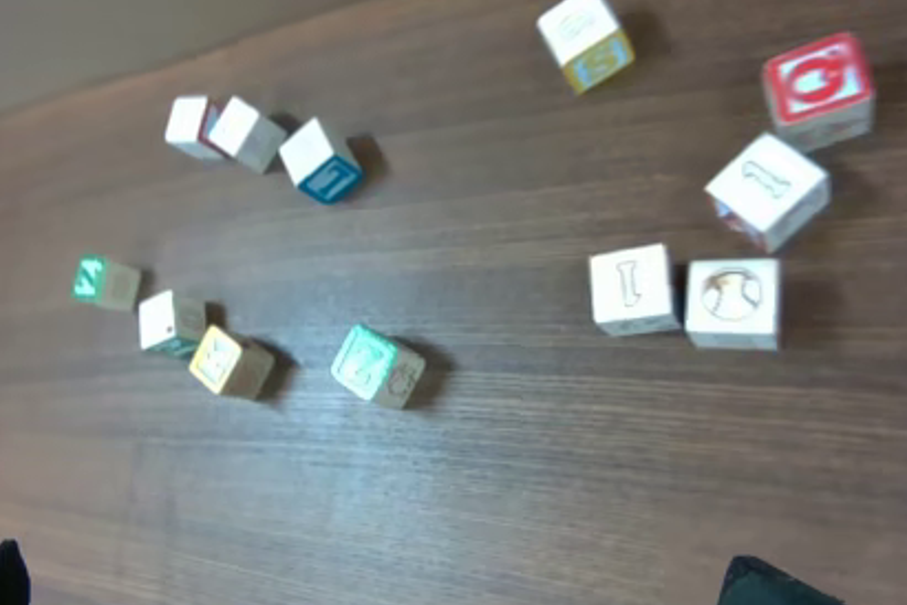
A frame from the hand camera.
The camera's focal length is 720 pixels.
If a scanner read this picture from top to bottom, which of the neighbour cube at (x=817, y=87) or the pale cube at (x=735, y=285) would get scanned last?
the pale cube
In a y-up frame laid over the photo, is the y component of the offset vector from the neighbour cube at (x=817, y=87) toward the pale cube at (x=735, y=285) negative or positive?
negative
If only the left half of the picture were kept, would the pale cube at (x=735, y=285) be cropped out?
yes
